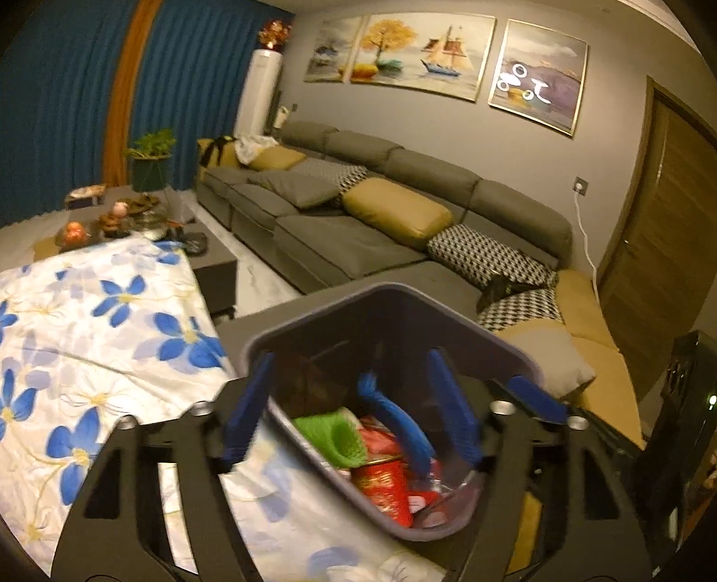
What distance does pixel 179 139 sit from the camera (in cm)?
223.8

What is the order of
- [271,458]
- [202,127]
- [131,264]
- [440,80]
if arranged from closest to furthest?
[271,458] → [131,264] → [440,80] → [202,127]

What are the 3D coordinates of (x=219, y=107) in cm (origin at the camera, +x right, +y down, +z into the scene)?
(-156.3, -206.1, 235.7)

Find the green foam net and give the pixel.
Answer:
(334,432)

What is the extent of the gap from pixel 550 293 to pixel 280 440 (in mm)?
954

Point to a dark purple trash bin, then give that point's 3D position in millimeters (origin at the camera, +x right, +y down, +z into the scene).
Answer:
(389, 292), at (39, 2, 356)

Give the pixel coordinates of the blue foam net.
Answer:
(395, 421)

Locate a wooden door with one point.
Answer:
(669,230)

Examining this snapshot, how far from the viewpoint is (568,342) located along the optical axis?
461 millimetres

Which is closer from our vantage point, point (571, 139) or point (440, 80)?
point (571, 139)

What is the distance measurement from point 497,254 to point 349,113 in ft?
6.013

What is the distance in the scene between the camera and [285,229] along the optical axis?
138.0 cm

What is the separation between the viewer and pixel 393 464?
0.764 feet

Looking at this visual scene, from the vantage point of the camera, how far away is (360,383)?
385 mm

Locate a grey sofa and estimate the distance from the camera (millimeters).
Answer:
(344, 245), 1278 millimeters

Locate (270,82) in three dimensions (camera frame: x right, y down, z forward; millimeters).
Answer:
(-962, -2290, 2344)

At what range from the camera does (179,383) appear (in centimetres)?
21.7

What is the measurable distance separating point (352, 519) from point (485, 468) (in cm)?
15.5

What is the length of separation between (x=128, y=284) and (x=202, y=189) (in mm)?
2318

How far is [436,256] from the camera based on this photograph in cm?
139.3

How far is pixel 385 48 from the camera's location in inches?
66.66

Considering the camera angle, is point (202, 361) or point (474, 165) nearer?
point (202, 361)
